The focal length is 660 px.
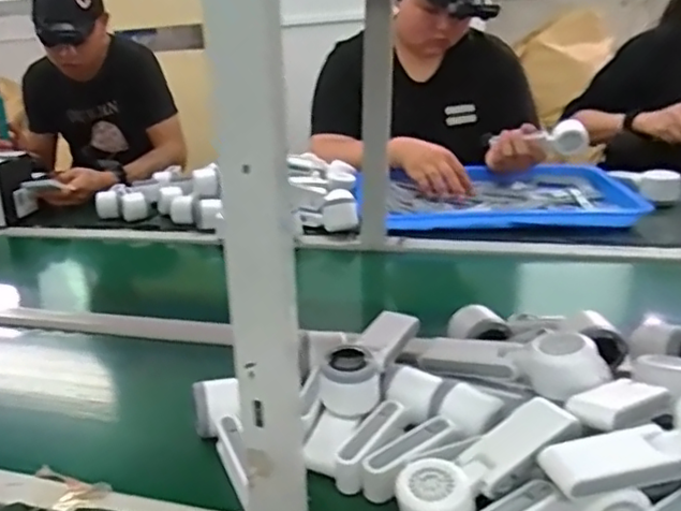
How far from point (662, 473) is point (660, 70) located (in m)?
1.328

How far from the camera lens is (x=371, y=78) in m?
1.084

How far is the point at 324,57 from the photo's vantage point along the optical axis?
5.590 feet

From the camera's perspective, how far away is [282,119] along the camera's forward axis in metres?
1.577

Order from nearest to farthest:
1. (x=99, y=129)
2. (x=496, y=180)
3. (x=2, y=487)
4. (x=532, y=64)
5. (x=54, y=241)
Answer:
1. (x=2, y=487)
2. (x=54, y=241)
3. (x=496, y=180)
4. (x=99, y=129)
5. (x=532, y=64)

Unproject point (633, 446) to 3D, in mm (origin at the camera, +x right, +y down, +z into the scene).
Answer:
(223, 150, 595)

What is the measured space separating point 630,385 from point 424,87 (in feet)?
3.774

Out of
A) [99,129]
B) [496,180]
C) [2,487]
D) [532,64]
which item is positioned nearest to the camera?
[2,487]

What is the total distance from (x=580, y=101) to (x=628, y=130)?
0.182m

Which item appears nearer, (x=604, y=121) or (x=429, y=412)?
(x=429, y=412)

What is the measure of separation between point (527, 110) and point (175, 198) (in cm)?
88.0

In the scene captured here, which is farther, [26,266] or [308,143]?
[308,143]

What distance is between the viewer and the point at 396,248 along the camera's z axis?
1211 millimetres

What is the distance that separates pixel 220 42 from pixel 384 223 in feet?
1.984

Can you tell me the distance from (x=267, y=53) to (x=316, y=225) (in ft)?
1.572

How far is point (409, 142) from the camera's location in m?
1.414

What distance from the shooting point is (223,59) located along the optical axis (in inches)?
58.21

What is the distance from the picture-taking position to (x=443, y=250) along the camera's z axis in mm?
1194

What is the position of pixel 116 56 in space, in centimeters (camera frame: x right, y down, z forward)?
(-54.9, -49.3, 152.7)

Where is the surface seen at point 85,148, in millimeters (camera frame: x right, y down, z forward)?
(-710, -300, 1721)

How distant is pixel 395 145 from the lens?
142.4 centimetres

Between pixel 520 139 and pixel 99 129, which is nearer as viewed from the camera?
pixel 520 139

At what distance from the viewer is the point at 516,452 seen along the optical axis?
0.603m
